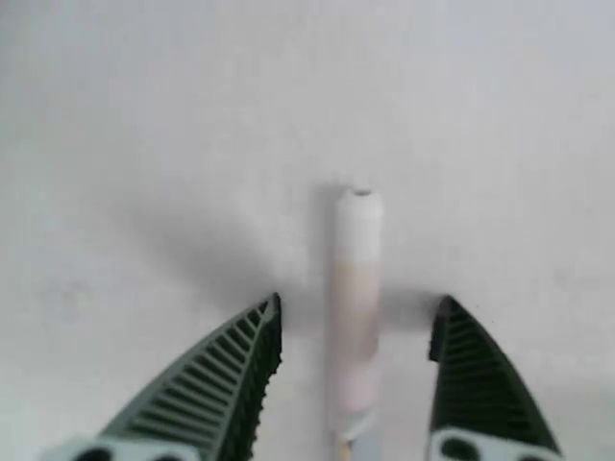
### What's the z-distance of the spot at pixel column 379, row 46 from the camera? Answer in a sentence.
It's roughly 0.11m from the lens.

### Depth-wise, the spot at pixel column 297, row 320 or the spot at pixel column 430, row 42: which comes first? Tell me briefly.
Should be the spot at pixel column 430, row 42.

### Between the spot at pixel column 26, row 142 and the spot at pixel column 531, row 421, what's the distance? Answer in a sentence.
That's roughly 0.13m.

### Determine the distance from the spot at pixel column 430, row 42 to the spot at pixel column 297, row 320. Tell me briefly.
About 0.09m apart.

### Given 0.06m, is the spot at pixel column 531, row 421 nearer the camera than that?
nope

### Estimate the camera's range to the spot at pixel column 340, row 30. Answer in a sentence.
It's roughly 0.11m from the lens.

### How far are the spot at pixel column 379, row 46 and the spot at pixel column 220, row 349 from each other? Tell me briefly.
roughly 0.08m

